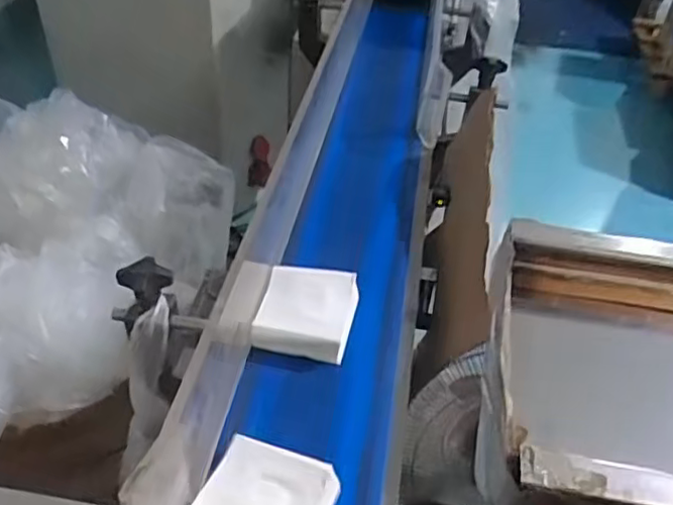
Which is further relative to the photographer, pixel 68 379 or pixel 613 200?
pixel 613 200

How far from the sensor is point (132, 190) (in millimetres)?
1072

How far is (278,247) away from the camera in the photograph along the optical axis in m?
1.736

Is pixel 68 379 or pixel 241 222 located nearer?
pixel 68 379

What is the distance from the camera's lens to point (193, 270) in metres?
1.027

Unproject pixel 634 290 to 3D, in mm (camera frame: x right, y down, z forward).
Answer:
(285, 38, 640)

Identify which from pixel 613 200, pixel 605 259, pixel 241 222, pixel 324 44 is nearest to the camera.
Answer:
pixel 605 259

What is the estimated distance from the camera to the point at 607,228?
2564 mm

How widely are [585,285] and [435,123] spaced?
423 mm

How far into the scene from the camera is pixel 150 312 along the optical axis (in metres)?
0.555

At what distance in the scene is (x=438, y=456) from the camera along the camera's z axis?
1298mm

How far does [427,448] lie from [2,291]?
0.811 meters

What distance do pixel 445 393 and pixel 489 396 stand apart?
0.640 m

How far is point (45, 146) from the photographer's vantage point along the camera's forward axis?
96.7cm

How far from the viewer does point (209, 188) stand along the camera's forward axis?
1.105 m

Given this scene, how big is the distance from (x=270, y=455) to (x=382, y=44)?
89.9 cm

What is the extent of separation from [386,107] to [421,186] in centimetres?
56.6

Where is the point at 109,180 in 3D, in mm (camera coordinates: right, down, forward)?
(-369, -116, 1054)

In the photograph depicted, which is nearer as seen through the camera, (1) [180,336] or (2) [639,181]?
(1) [180,336]

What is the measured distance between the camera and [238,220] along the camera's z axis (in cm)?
217.8

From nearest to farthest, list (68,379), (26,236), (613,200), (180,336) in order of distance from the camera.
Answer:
1. (180,336)
2. (68,379)
3. (26,236)
4. (613,200)

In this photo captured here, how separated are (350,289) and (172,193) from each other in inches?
21.30

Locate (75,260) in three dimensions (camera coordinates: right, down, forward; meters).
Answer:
(-0.382, 0.011, 0.937)
